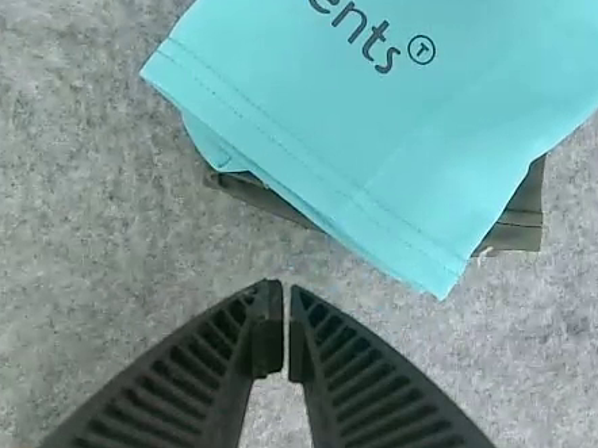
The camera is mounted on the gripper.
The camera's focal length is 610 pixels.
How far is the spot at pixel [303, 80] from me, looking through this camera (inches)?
8.9 in.
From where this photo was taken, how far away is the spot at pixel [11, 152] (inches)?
The depth is 10.0 in.
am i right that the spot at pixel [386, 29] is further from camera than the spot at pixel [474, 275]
No.
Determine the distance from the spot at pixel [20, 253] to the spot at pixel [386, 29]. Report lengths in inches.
I get 6.9 in.
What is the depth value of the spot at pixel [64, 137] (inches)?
I'd say 10.1 in.
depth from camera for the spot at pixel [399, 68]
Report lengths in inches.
9.3 in from the camera.
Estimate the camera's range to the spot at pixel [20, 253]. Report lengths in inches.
About 10.3 in.
